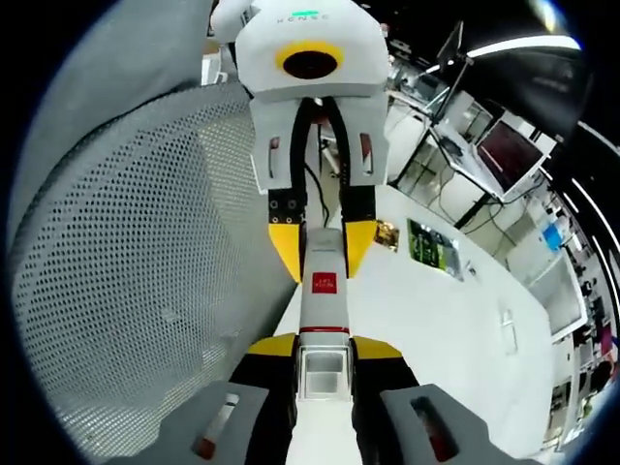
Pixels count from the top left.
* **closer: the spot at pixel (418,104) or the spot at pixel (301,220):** The spot at pixel (301,220).
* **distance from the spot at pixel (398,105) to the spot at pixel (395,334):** 65.0 in.
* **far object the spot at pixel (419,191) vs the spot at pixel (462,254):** The spot at pixel (419,191).
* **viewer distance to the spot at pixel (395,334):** 9.8 in.
